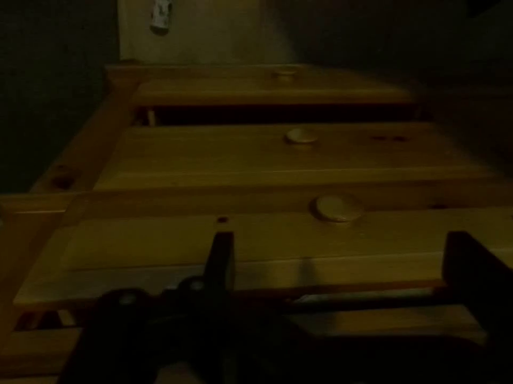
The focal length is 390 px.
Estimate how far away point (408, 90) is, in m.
0.696
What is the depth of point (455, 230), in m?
0.363
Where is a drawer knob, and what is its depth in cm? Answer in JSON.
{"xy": [339, 208], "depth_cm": 37.3}
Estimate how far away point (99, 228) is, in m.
0.365
